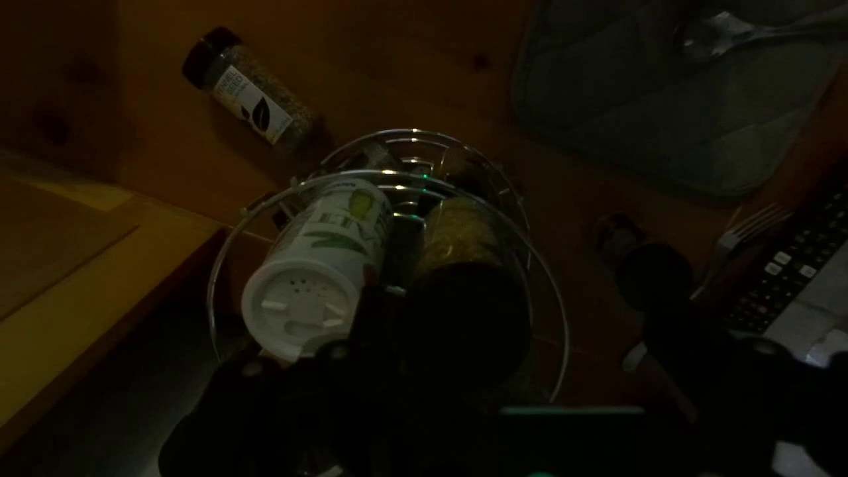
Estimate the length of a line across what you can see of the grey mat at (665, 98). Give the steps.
Physical span ≈ 21.2 cm
Endpoints: (511, 98), (819, 98)
Span in pixels = 819 - 511 = 308 px
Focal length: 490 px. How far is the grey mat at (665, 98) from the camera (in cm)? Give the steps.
Distance from the camera = focal length × physical span / span in pixels = 490 × 21.2 / 308 = 33.7 cm
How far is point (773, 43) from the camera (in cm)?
32.5
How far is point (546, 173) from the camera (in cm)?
37.9
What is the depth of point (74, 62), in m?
0.367
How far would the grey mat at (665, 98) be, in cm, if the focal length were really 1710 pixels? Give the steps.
Distance from the camera = focal length × physical span / span in pixels = 1710 × 21.2 / 308 = 117.7 cm
